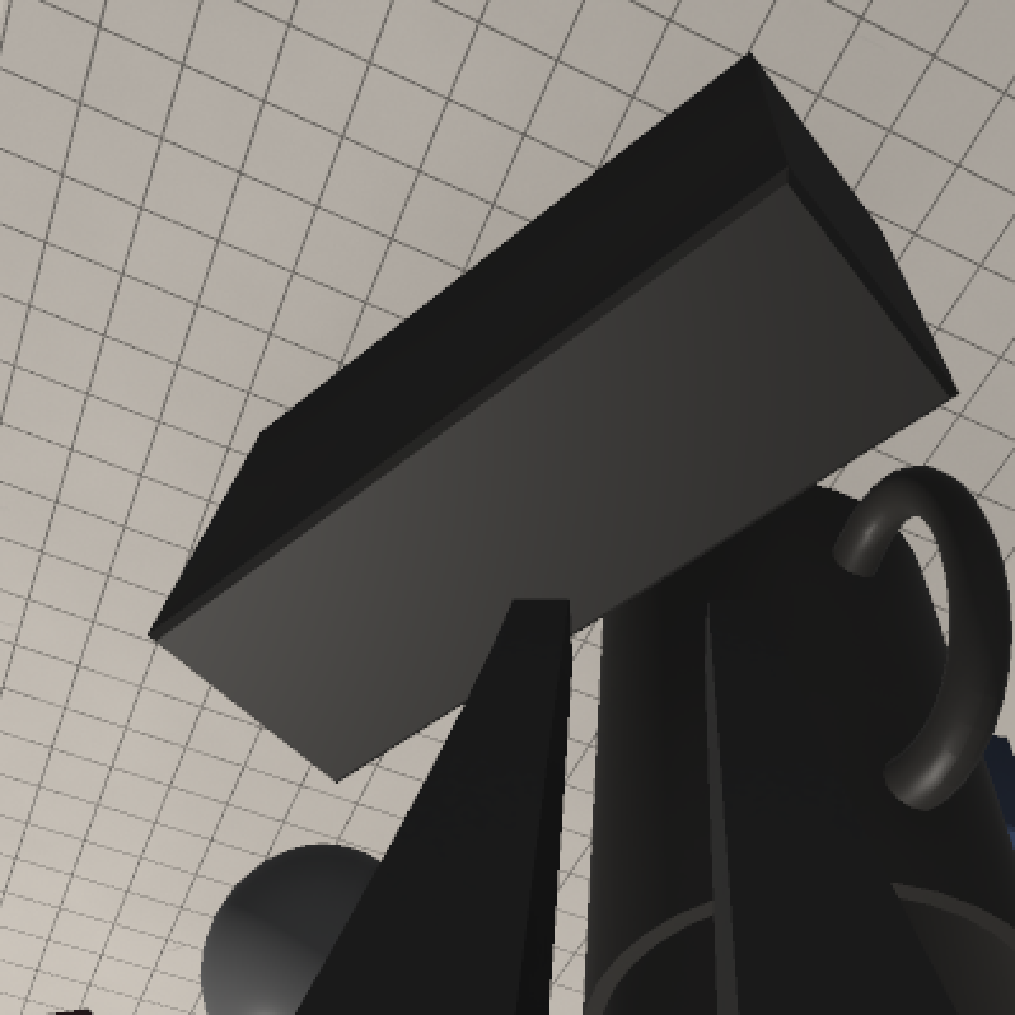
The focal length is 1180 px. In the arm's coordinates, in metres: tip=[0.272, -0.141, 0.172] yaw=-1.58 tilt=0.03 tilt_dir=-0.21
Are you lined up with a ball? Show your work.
Ball: pixel (281, 929)
Going straight down, the gripper lands at: (642, 293)
Gap right in the image ≈ -0.090 m
Gap up in the image ≈ -0.187 m
Image right, in the arm's axes = (cos(yaw), sin(yaw)) = (cos(-1.58), sin(-1.58)) = (-0.009, -1.000)
Image up, in the arm's axes = (-sin(yaw), cos(yaw)) = (1.000, -0.009)
Move = gap right * image right + gap up * image up = -0.090 * (-0.009, -1.000) + (-0.187) * (1.000, -0.009) = (-0.186, 0.092) m
Target = tip + move = (0.272, -0.141) + (-0.186, 0.092) = (0.086, -0.049) m
Length of the move = sqrt((-0.186)^2 + 0.092^2) = 0.208 m
Lined up (within 0.02 m)? 0.208 >= 0.02, so no
